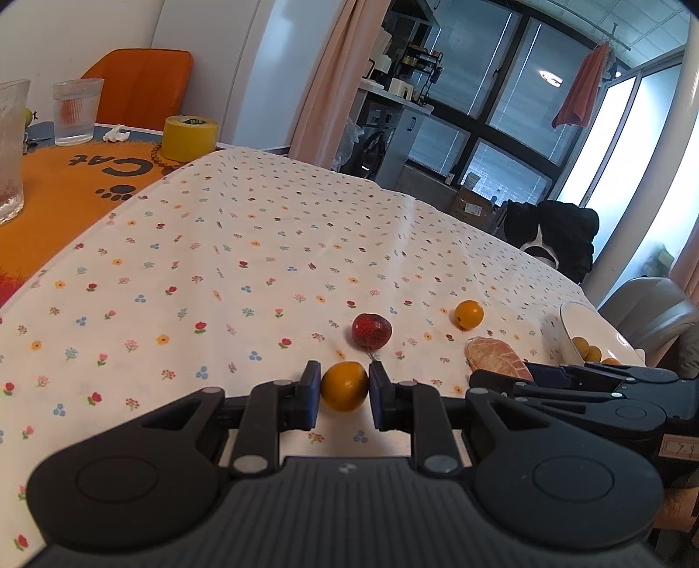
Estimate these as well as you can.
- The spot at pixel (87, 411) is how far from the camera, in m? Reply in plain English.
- Along the camera's viewing axis, the spot at pixel (87, 411) is 0.108 m out.
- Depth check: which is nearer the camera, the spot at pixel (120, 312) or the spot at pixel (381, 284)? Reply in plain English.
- Of the spot at pixel (120, 312) and the spot at pixel (381, 284), the camera is closer to the spot at pixel (120, 312).
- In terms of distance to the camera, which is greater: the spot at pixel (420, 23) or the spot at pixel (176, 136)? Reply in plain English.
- For the spot at pixel (420, 23) versus the spot at pixel (176, 136), the deeper object is the spot at pixel (420, 23).
